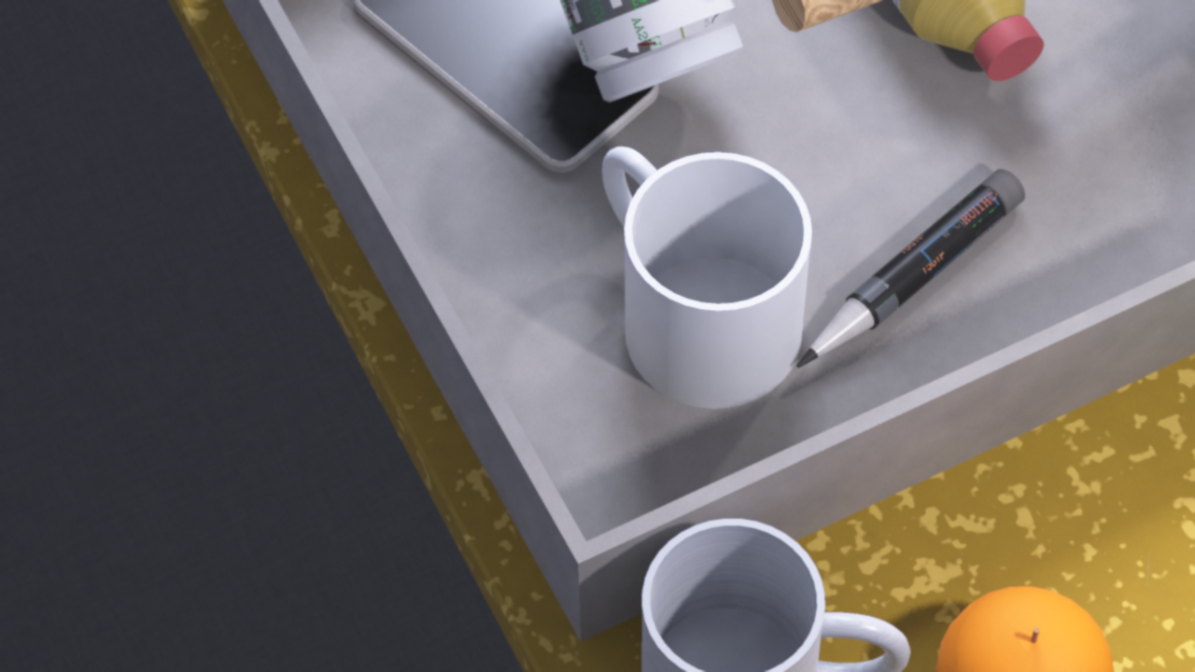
What's the z-distance of the spot at <755, 118> from the camera? I need it in meters. A rough figure will do.
Answer:
1.4 metres.
Taking 1.8 metres as the threshold, is the spot at <636, 403> beyond it from the camera?
Answer:
no
What's the depth to the spot at <644, 331>? I need it in meters. A rough figure will do.
Answer:
The camera is 1.3 metres from the spot at <644, 331>.
How far from the camera would you say the mug at <714, 258> is? I need it in meters. A rough figure will do.
Answer:
Its depth is about 1.4 metres.
How much distance separates the camera from the marker at <920, 260>? I need it in meters. A rough figure will do.
Answer:
Approximately 1.4 metres.
How far away from the viewer does the jar at <649, 39> sit? I need it in meters. A rough figure will do.
Answer:
Depth: 1.4 metres.
